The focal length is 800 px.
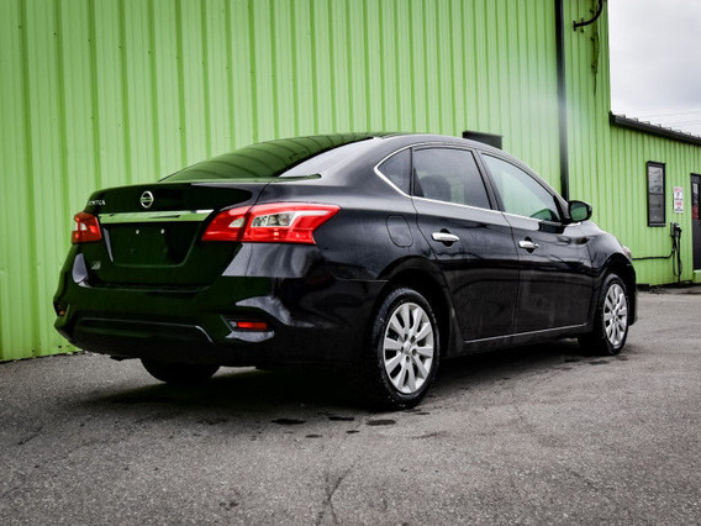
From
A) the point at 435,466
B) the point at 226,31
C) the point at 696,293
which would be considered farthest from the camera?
the point at 696,293

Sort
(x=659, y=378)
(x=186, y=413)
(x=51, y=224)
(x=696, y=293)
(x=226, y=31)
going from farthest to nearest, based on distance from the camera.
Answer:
(x=696, y=293) → (x=226, y=31) → (x=51, y=224) → (x=659, y=378) → (x=186, y=413)

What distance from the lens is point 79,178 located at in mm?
6820

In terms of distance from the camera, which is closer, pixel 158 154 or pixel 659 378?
pixel 659 378

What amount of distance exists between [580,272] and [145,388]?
10.4 ft

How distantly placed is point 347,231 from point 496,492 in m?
1.51

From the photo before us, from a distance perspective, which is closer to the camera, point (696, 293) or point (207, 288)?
point (207, 288)

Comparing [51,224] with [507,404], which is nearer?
[507,404]

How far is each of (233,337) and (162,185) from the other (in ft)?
2.87

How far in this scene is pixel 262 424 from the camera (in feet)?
13.1

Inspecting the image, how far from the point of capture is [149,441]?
3.63 metres

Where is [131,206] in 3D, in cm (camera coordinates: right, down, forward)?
(-110, -28, 402)

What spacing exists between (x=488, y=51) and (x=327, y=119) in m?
3.54

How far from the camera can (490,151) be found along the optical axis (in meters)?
5.43

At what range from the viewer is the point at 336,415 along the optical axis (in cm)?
414

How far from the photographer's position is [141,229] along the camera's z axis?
13.0ft

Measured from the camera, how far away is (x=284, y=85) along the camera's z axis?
8354 mm

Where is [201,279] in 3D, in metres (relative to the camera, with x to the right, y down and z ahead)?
(-0.69, 0.08, 3.73)

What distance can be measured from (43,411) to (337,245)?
1.92 meters

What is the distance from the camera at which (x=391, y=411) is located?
4.21m

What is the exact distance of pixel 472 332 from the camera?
15.7 feet

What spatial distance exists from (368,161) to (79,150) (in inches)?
138

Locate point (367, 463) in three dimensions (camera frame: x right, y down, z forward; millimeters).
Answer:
(67, 811, 3244)
